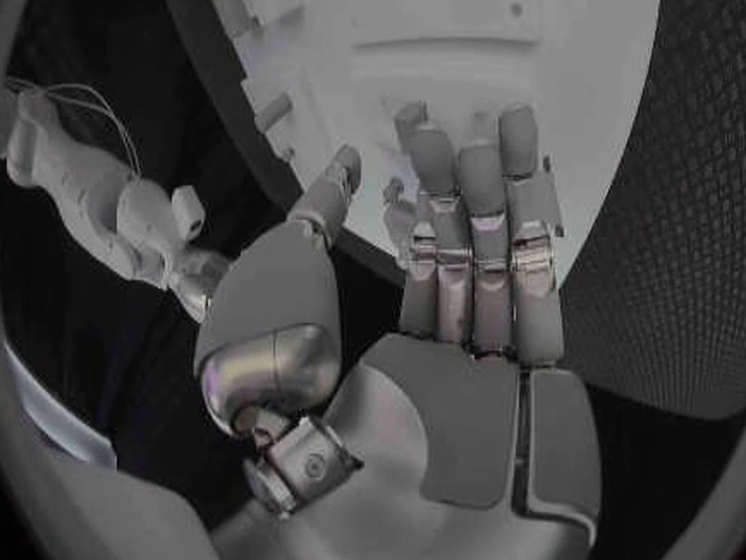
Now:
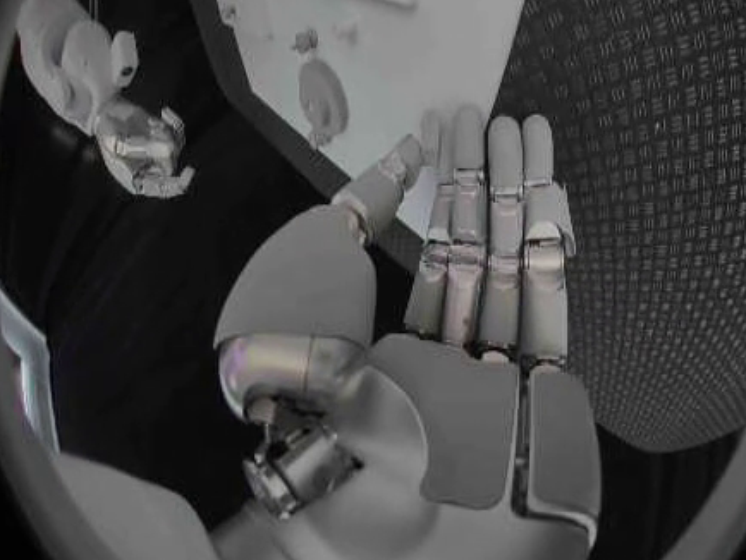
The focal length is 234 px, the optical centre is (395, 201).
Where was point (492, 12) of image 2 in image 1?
[588, 183]
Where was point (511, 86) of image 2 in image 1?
[600, 227]
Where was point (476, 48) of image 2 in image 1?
[573, 206]
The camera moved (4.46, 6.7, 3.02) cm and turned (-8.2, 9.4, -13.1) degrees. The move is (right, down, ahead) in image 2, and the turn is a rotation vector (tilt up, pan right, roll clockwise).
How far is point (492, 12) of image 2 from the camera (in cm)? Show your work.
Same point in image 1: (588, 183)
Lens distortion: too large to triangulate
Depth ≈ 8.8 cm
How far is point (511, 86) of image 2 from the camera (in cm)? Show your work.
Same point in image 1: (600, 227)
Lens distortion: too large to triangulate
Depth ≈ 10.2 cm
